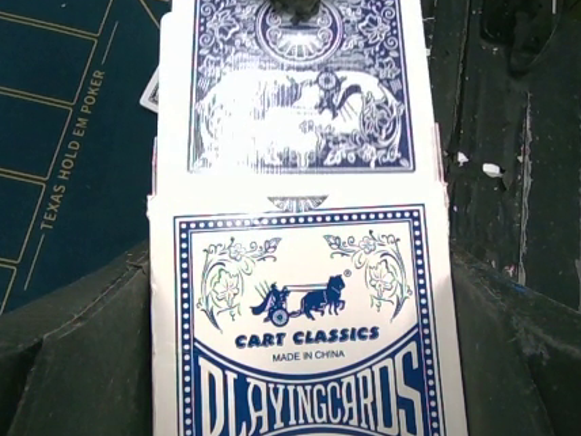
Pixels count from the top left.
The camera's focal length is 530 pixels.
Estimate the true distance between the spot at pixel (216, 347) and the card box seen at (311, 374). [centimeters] 2.0
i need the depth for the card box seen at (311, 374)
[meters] 0.111
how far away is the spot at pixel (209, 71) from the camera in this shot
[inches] 4.9
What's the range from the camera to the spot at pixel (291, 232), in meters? 0.117
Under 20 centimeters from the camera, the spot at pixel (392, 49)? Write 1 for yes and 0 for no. 1
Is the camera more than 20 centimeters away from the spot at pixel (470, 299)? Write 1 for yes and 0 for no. 0
